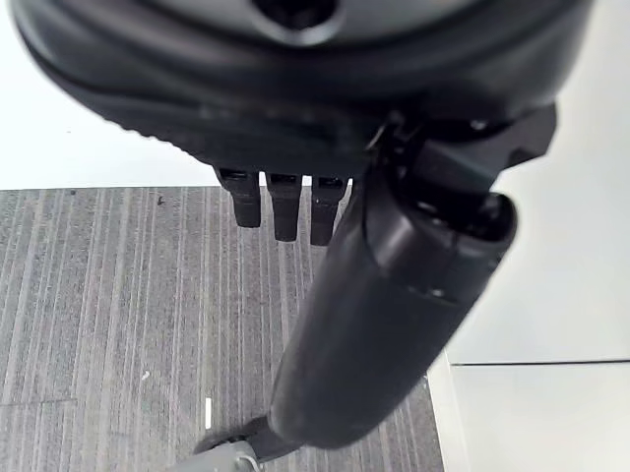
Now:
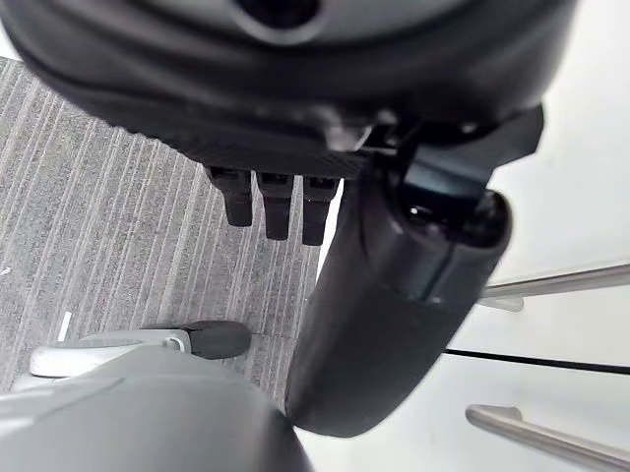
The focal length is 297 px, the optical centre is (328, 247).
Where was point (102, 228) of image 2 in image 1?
[216, 313]
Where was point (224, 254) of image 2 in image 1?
hidden
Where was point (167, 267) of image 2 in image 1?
[279, 333]
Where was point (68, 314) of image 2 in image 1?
[208, 400]
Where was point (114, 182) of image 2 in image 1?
[215, 268]
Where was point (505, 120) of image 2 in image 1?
on the gripper
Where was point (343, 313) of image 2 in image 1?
on the gripper
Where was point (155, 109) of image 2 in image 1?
on the gripper
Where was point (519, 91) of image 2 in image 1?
on the gripper
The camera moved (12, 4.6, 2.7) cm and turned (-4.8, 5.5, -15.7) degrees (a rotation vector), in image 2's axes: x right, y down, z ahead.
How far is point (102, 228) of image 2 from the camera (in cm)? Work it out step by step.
Same point in image 1: (216, 313)
Lens distortion: small
With the camera's turn undone = (216, 313) rotated by (4.8, -5.5, 15.7) degrees = (173, 252)
Parallax in x = 173 − 102 = 71 px
Pixels from centre = 173 − 328 = -155 px
Depth = (focal length × move right − pixels from centre × move ahead) ÷ parallax = (297 × 12 − (-155) × 2.7) ÷ 71 = (3564 − (-418.5)) ÷ 71 = 3982.5 ÷ 71 = 56.1 cm
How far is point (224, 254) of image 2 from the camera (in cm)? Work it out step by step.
Same point in image 1: hidden, so can't triangulate
Depth ≈ 62.6 cm
